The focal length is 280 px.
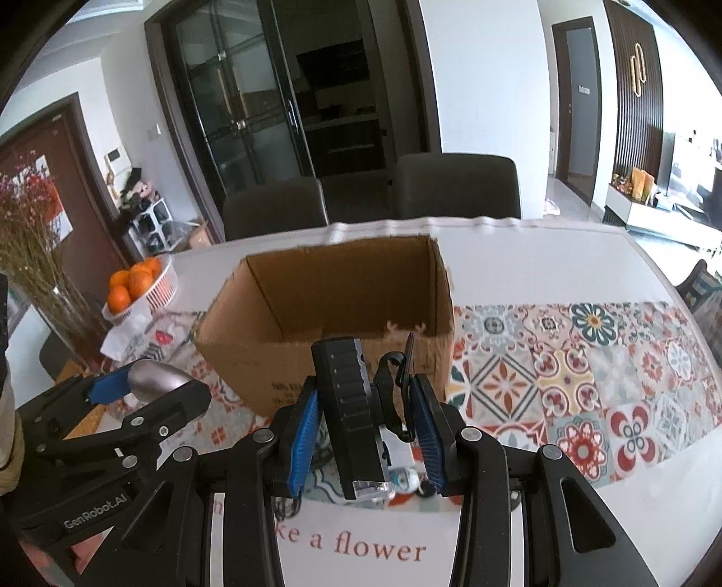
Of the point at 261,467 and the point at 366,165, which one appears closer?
the point at 261,467

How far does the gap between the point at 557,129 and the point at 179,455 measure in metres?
3.95

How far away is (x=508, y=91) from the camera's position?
87.9cm

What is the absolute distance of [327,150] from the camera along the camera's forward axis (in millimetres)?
2998

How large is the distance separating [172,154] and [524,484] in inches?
82.88

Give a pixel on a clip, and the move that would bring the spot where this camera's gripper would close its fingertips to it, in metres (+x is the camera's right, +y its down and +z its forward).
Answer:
[349, 406], offset (-0.007, 0.000, -0.026)

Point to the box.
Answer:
[333, 294]

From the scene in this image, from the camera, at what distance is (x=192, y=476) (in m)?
0.06

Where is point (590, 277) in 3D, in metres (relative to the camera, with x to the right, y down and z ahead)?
(0.429, -0.063, 0.401)

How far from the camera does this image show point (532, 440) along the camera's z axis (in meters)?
0.25

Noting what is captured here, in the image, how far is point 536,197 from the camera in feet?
4.12

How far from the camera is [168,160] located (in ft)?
4.32

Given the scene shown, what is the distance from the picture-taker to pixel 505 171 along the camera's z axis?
64.9cm

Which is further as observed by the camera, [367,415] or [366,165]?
[366,165]

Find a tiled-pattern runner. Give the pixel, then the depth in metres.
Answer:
(586,361), 0.292 metres

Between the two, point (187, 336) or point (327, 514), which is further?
point (187, 336)

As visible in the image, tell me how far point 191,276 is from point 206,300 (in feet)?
0.58

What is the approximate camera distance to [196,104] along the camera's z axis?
3.736ft

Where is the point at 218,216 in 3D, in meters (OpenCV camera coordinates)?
(-1.048, -0.670, 1.706)

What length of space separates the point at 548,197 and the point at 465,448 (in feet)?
10.25
